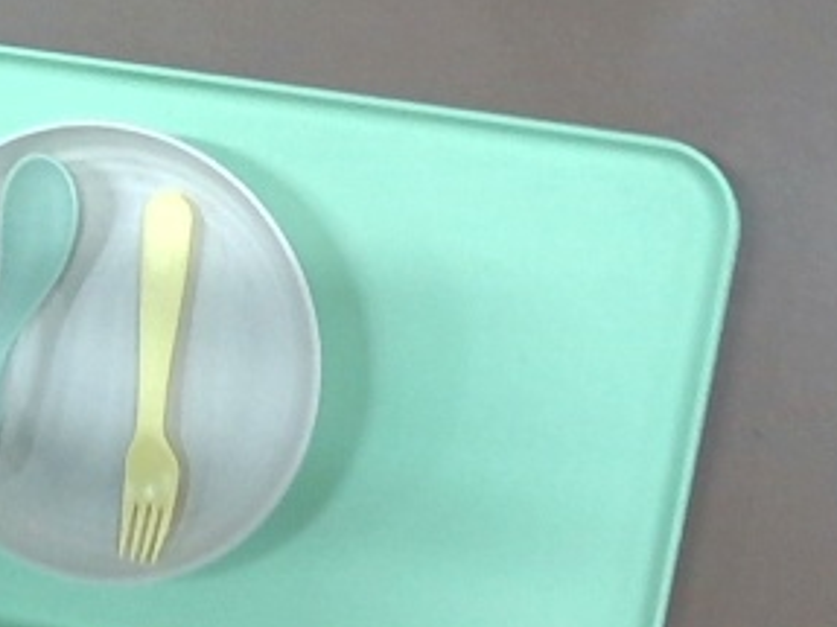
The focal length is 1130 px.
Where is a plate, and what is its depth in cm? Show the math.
Location: (243, 395)
Edges: (100, 123), (100, 578)
Span in pixels = 578 - 123 = 455 px
True span ≈ 19.8 cm
Distance = focal length * true span / span in pixels = 1130 * 19.8 / 455 = 49.2 cm
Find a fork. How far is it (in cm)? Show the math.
Location: (153, 468)
Edges: (146, 562), (173, 190)
Span in pixels = sqrt((173 - 146)^2 + (562 - 190)^2) = 373 px
True span ≈ 16.3 cm
Distance = focal length * true span / span in pixels = 1130 * 16.3 / 373 = 49.4 cm
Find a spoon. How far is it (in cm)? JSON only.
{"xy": [36, 196], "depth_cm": 47.9}
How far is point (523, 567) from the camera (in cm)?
48.9
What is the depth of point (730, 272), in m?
0.454
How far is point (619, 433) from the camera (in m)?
0.475
